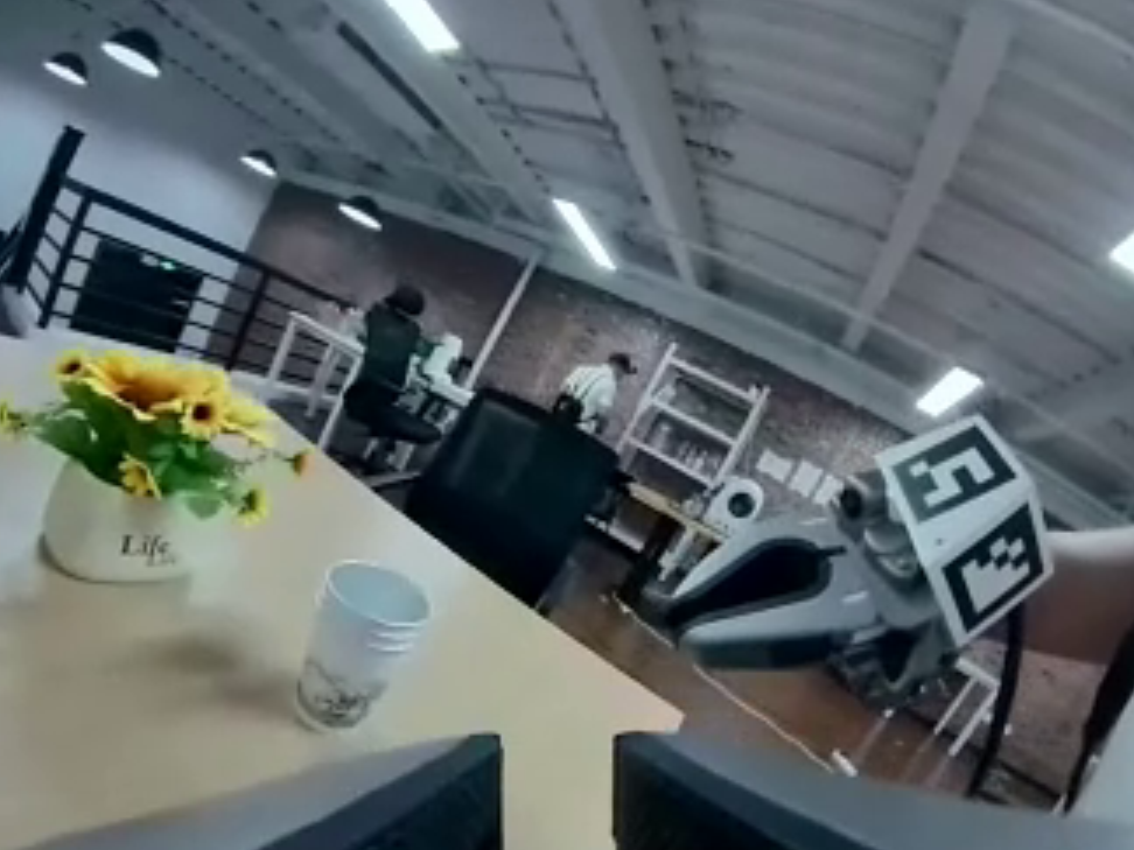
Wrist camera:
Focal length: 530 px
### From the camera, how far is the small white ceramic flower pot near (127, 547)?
33.1 centimetres

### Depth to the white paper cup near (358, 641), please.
30.4 centimetres

